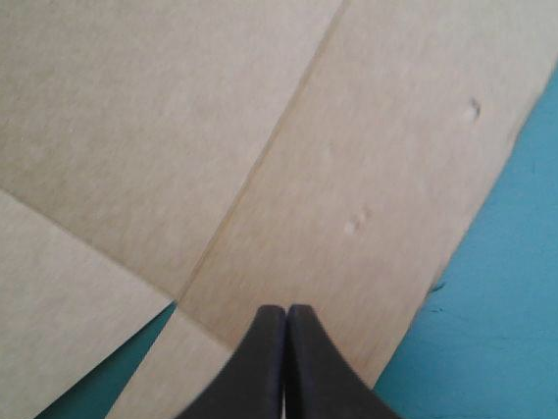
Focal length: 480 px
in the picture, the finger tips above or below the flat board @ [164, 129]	below
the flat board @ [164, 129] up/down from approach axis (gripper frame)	3 cm up
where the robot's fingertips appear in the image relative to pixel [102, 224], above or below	below
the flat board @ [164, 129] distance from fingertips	14 cm
